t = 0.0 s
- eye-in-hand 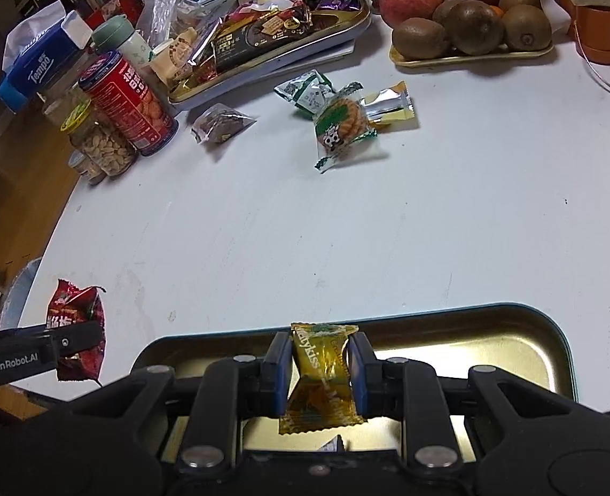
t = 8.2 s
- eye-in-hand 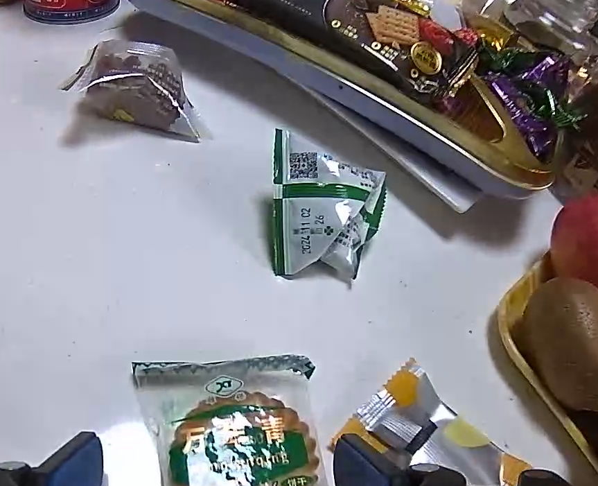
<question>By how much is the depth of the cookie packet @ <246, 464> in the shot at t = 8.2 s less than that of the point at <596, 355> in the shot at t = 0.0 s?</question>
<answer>0.056 meters.</answer>
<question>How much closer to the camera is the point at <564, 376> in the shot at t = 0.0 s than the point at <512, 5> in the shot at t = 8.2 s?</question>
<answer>0.241 meters.</answer>
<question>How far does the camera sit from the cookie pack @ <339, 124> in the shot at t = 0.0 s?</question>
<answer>Approximately 0.355 meters.</answer>
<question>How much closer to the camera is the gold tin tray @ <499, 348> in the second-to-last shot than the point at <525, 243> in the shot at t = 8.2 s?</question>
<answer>0.087 meters.</answer>
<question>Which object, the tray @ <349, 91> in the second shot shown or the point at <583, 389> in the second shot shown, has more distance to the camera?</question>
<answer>The tray @ <349, 91> in the second shot shown.</answer>
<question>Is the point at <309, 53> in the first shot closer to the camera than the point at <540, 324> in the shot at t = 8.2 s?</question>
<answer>Nope.</answer>
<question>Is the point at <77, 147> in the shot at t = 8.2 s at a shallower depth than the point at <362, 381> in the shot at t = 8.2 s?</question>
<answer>Nope.</answer>
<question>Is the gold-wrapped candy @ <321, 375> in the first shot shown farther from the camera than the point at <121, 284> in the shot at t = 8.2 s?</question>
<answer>Nope.</answer>
